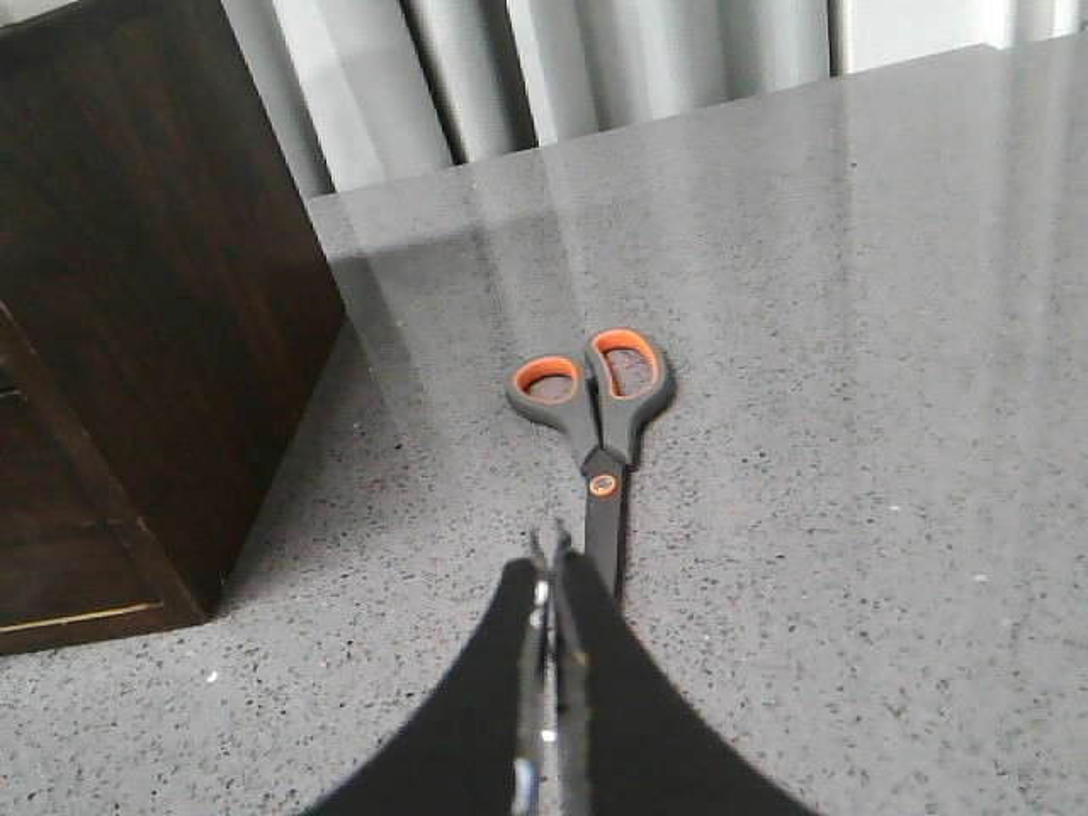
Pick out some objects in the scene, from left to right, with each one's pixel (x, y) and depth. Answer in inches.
- dark brown wooden box: [170, 308]; 12.8 in
- gray and orange scissors: [604, 405]; 14.6 in

